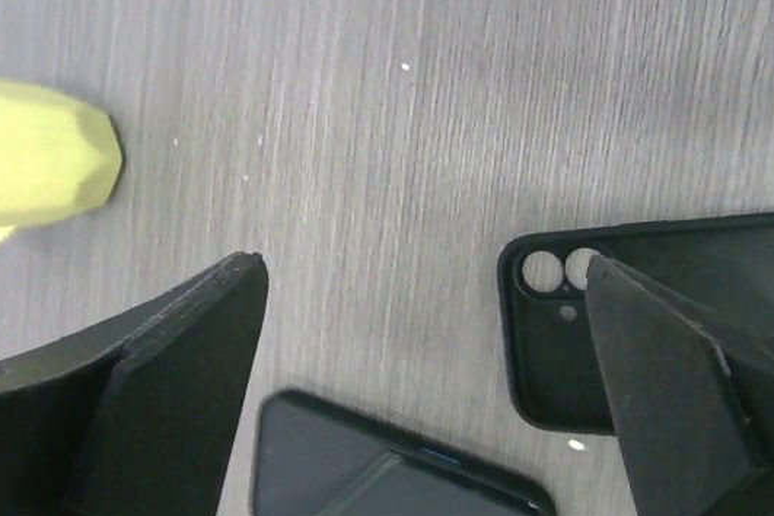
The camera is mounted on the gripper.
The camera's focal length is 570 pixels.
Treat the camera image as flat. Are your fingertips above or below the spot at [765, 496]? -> above
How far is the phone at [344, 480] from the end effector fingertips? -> 16 centimetres
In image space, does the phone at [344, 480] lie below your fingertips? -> yes
